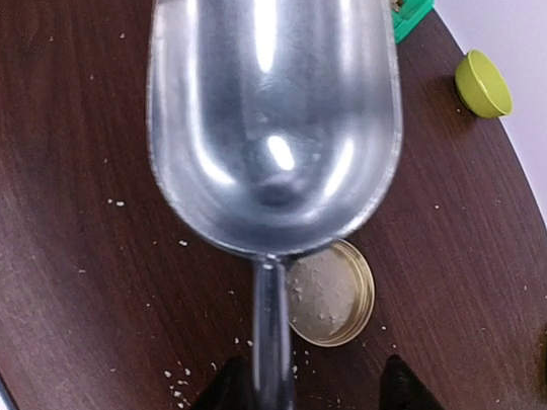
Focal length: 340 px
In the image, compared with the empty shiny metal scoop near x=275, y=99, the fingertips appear lower.
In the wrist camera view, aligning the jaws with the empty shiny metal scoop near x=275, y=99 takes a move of 0.4 in left and 2.9 in up.
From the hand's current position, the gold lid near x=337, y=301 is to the right.
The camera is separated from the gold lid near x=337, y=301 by 10.3 in.
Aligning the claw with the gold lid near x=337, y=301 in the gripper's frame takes 0.8 in right and 3.9 in down.
